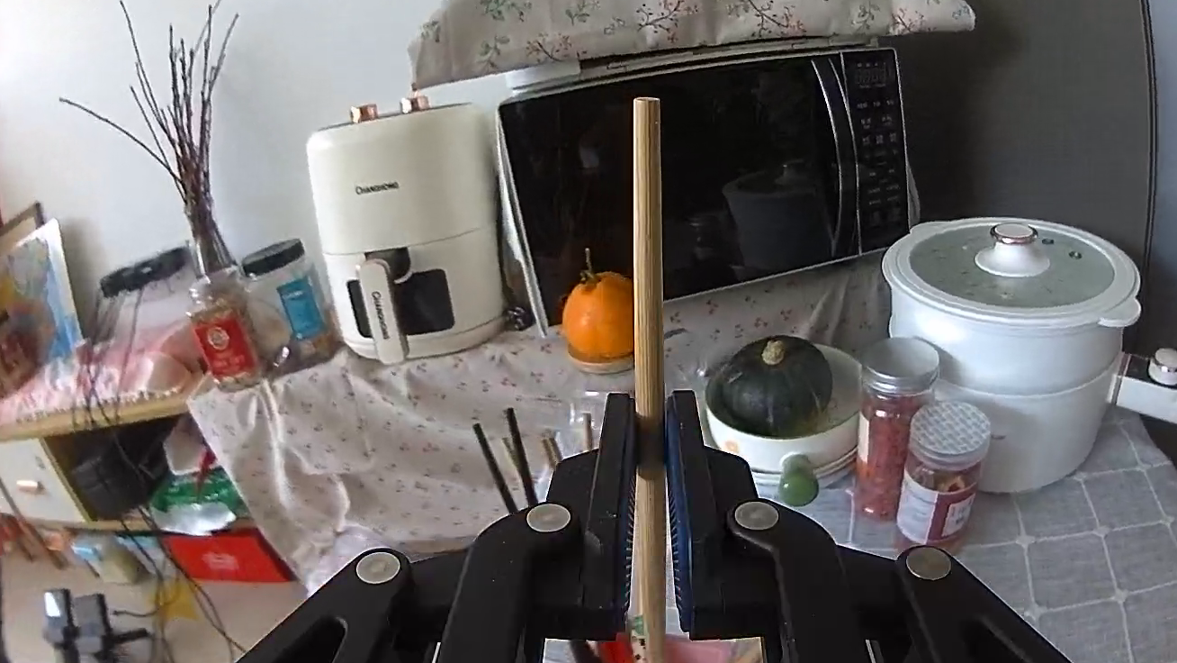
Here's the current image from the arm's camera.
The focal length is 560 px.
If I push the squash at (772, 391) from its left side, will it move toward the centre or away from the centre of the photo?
away from the centre
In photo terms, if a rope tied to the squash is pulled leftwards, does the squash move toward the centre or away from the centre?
toward the centre
